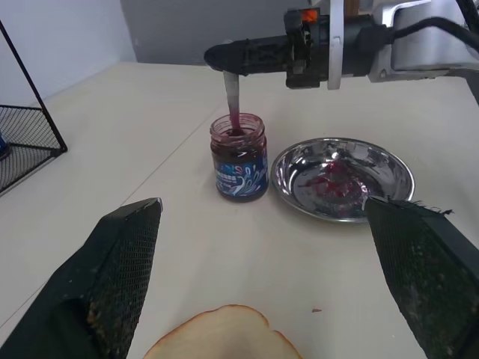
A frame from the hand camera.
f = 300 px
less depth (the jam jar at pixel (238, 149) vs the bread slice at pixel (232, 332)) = bread slice
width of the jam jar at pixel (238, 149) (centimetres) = 5.3
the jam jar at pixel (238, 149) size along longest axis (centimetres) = 7.8
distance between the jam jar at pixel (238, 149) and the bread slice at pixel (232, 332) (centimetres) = 15.5
